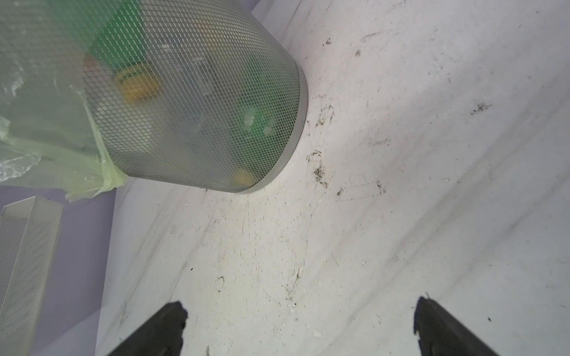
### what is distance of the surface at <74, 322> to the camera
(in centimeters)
About 67.3 centimeters from the camera.

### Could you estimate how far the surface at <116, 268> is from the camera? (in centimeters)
68.1 centimeters or so.

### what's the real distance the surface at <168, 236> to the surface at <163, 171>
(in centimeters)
It comes to 29.7 centimeters.

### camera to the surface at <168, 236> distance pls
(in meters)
Roughly 0.512 meters from the viewpoint.

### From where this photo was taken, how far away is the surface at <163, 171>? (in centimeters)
26.1 centimeters or so.

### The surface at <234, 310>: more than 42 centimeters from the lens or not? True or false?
False

